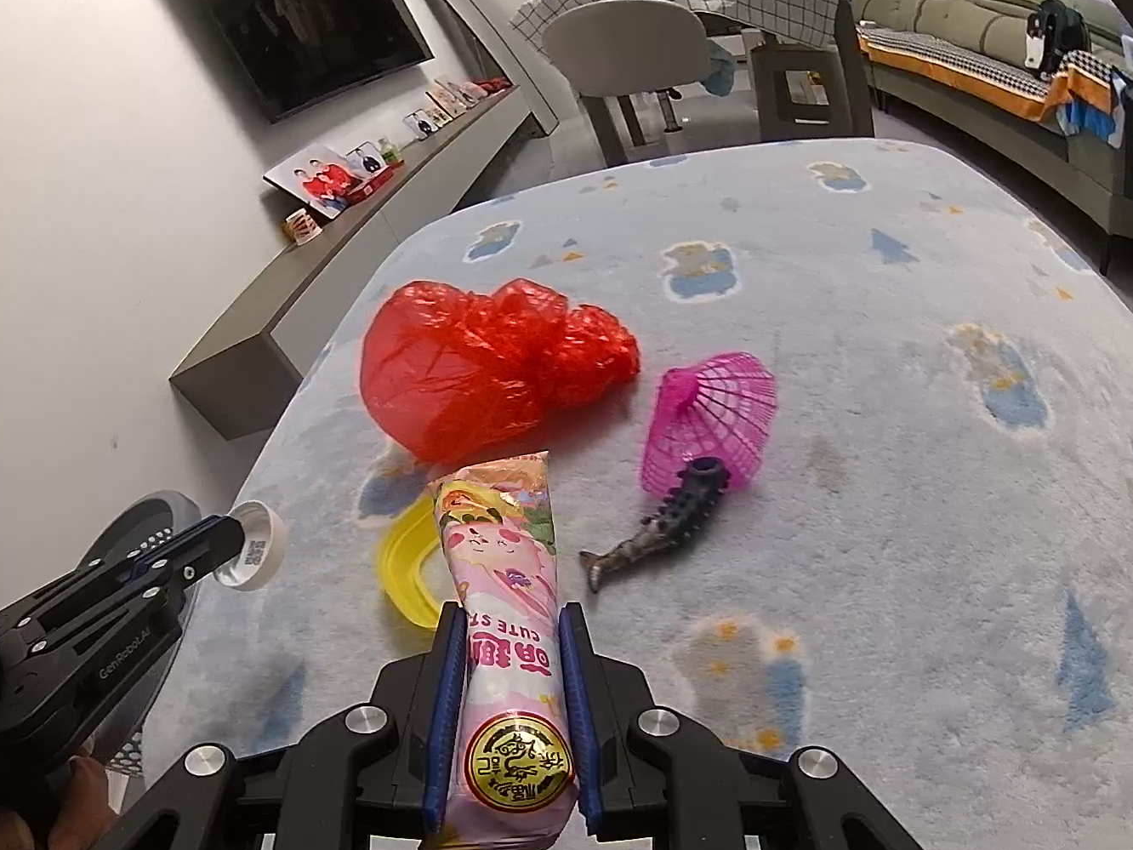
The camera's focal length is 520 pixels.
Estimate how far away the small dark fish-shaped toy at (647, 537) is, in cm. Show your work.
Physical size ≈ 7.6 cm
Endpoints: (588, 588), (727, 470)
Apparent size = sqrt((727 - 588)^2 + (588 - 470)^2) = 182 px
Distance = focal length * physical size / apparent size = 520 * 7.6 / 182 = 21.7 cm
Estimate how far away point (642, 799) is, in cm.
6.4
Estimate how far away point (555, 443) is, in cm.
26.9
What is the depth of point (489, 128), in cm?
184.8
